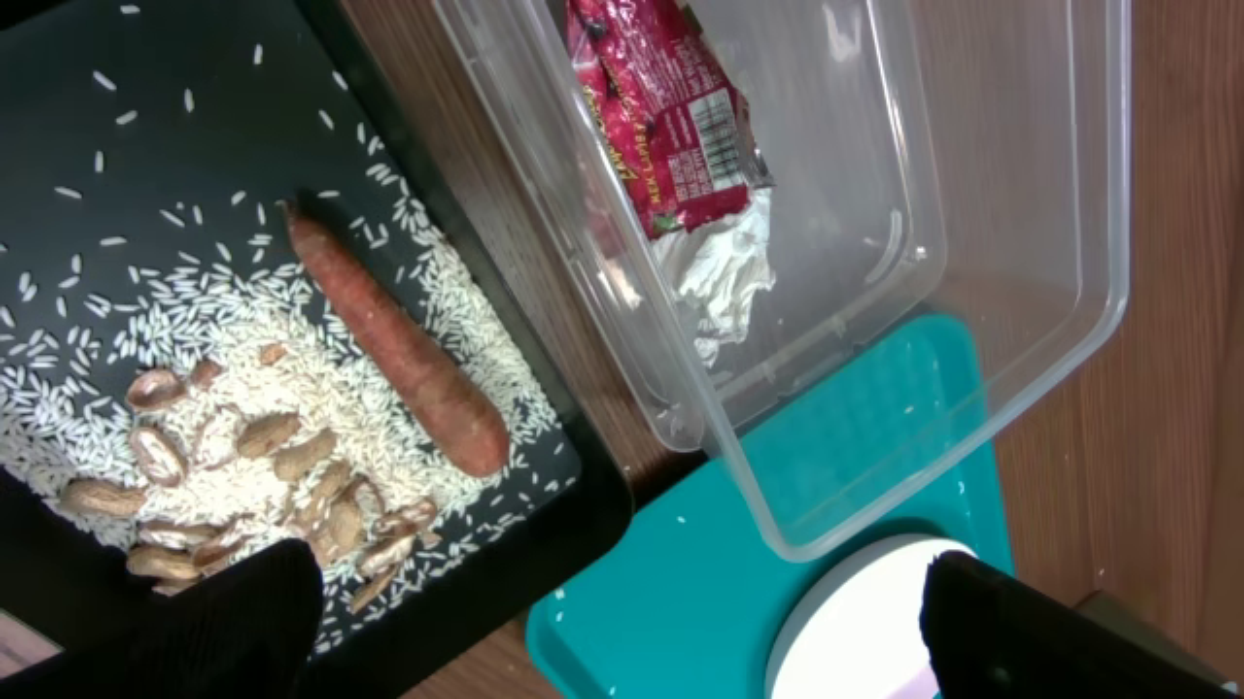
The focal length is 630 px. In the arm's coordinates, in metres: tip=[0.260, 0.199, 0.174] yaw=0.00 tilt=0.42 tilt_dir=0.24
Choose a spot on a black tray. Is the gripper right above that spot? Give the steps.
Black tray: pixel (70, 593)
Spot straight below the gripper: (442, 287)
Gap right in the image ≈ -0.142 m
Gap up in the image ≈ -0.099 m
Image right, in the arm's axes = (cos(yaw), sin(yaw)) = (cos(0.00), sin(0.00)) = (1.000, 0.000)
Image up, in the arm's axes = (-sin(yaw), cos(yaw)) = (0.000, 1.000)
Move = gap right * image right + gap up * image up = -0.142 * (1.000, 0.000) + (-0.099) * (0.000, 1.000) = (-0.142, -0.099) m
Target = tip + move = (0.260, 0.199) + (-0.142, -0.099) = (0.118, 0.100) m
Distance to move = sqrt((-0.142)^2 + (-0.099)^2) = 0.173 m
Lined up (within 0.02 m)? 0.173 >= 0.02, so no
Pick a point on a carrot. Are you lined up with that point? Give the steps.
Carrot: pixel (455, 414)
Spot straight below the gripper: (442, 287)
Gap right in the image ≈ -0.003 m
Gap up in the image ≈ -0.044 m
Image right, in the arm's axes = (cos(yaw), sin(yaw)) = (cos(0.00), sin(0.00)) = (1.000, 0.000)
Image up, in the arm's axes = (-sin(yaw), cos(yaw)) = (0.000, 1.000)
Move = gap right * image right + gap up * image up = -0.003 * (1.000, 0.000) + (-0.044) * (0.000, 1.000) = (-0.003, -0.044) m
Target = tip + move = (0.260, 0.199) + (-0.003, -0.044) = (0.257, 0.155) m
Distance to move = sqrt((-0.003)^2 + (-0.044)^2) = 0.044 m
Lined up (within 0.02 m)? 0.044 >= 0.02, so no
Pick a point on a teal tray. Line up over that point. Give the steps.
Teal tray: pixel (657, 628)
Spot straight below the gripper: (442, 287)
Gap right in the image ≈ 0.103 m
Gap up in the image ≈ -0.213 m
Image right, in the arm's axes = (cos(yaw), sin(yaw)) = (cos(0.00), sin(0.00)) = (1.000, 0.000)
Image up, in the arm's axes = (-sin(yaw), cos(yaw)) = (0.000, 1.000)
Move = gap right * image right + gap up * image up = 0.103 * (1.000, 0.000) + (-0.213) * (0.000, 1.000) = (0.103, -0.213) m
Target = tip + move = (0.260, 0.199) + (0.103, -0.213) = (0.363, -0.014) m
Distance to move = sqrt(0.103^2 + (-0.213)^2) = 0.237 m
Already lined up (within 0.02 m)? 0.237 >= 0.02, so no
